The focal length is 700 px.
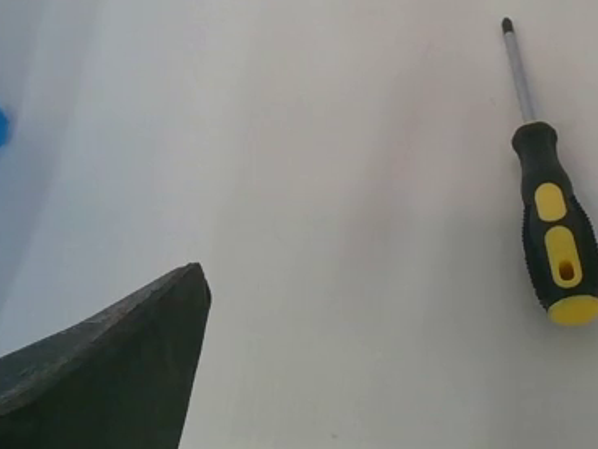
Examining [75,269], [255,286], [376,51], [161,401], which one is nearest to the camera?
[161,401]

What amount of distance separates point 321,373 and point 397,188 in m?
0.082

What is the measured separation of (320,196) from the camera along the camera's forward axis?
294 millimetres

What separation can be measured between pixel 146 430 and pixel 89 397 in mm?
23

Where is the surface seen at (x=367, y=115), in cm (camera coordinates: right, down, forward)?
(3.1, -4.9, 31.0)

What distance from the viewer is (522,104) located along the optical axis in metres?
0.290

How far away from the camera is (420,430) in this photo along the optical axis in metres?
0.235

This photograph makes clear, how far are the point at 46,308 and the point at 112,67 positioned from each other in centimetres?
12.9

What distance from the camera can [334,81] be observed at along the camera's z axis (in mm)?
324

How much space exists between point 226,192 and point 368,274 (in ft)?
0.244

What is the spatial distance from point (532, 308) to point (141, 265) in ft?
0.507

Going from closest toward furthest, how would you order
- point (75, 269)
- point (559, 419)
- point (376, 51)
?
1. point (559, 419)
2. point (75, 269)
3. point (376, 51)

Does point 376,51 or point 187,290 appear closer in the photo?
point 187,290

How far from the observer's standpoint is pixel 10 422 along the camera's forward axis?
0.084 metres

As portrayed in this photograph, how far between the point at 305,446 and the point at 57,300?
0.119 meters

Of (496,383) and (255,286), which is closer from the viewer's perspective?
(496,383)

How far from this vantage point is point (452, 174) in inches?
11.21

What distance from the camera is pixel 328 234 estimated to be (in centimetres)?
28.3

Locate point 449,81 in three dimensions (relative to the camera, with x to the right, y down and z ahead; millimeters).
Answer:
(68, -65, 310)

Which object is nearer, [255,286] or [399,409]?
[399,409]

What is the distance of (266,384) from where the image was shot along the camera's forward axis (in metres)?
0.257

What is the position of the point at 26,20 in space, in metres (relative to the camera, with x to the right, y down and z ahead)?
(-0.142, -0.109, 0.394)

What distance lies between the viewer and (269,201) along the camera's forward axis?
0.977ft
